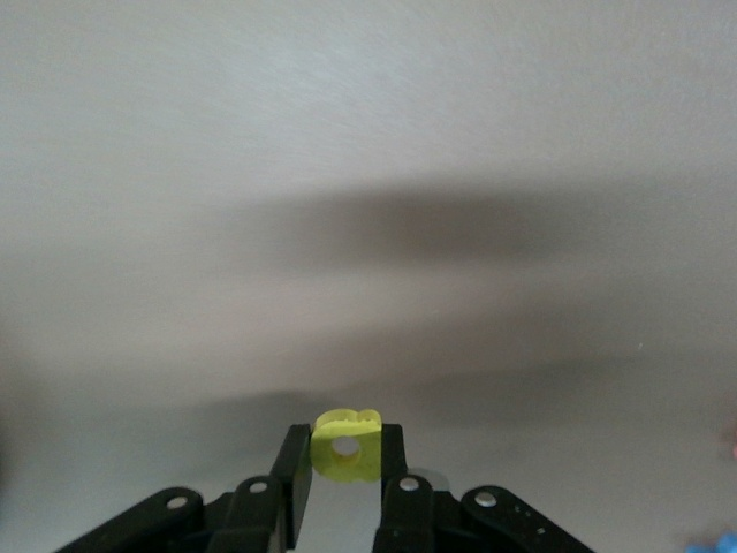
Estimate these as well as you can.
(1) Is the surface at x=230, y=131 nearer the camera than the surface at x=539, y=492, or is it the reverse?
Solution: That's the surface at x=230, y=131.
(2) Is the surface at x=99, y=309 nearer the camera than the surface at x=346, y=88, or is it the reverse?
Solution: That's the surface at x=346, y=88.
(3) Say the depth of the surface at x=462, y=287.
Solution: It's about 6.8 inches away.
